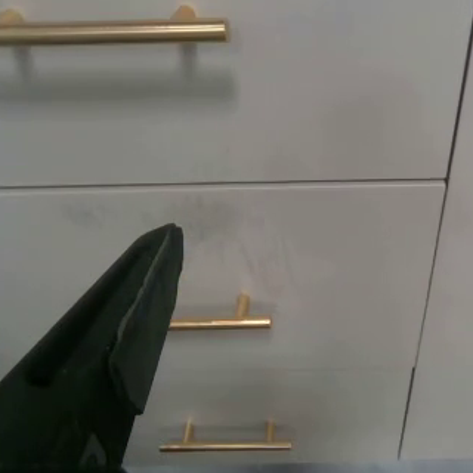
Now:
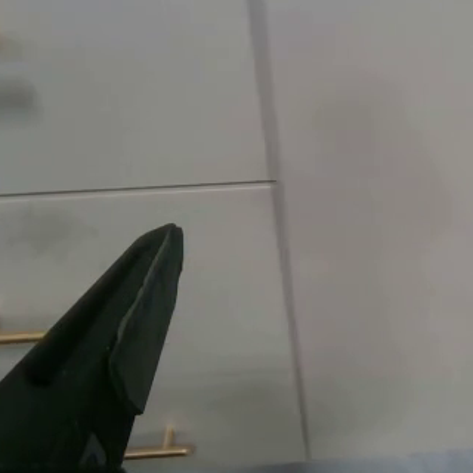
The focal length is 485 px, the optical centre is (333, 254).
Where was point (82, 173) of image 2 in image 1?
[263, 163]
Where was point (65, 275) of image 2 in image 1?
[216, 266]
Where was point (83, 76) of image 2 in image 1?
[294, 65]
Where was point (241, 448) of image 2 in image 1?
[334, 441]
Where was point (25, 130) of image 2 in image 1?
[222, 120]
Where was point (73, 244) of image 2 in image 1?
[233, 234]
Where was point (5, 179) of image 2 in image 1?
[187, 169]
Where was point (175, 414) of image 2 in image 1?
[280, 406]
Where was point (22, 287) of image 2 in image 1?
hidden
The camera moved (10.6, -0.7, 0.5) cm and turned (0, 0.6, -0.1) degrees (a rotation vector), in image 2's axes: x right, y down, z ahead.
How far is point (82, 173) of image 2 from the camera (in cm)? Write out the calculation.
Match in image 1: (263, 163)
Lens distortion: small
With the camera's turn undone = (263, 163) rotated by (0, -0.6, 0.1) degrees = (258, 163)
Parallax in x = 258 - 82 = 176 px
Pixels from centre = 258 - 333 = -75 px
Depth = (focal length * move right - pixels from centre * move ahead) / parallax = (485 * 10.6 - (-75) * 0.5) / 176 = (5141 - (-37.5)) / 176 = 5178.5 / 176 = 29.4 cm
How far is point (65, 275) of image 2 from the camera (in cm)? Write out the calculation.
Match in image 1: (216, 266)
Lens distortion: small
With the camera's turn undone = (216, 266) rotated by (0, -0.6, 0.1) degrees = (211, 266)
Parallax in x = 211 - 65 = 146 px
Pixels from centre = 211 - 333 = -122 px
Depth = (focal length * move right - pixels from centre * move ahead) / parallax = (485 * 10.6 - (-122) * 0.5) / 146 = (5141 - (-61)) / 146 = 5202 / 146 = 35.6 cm
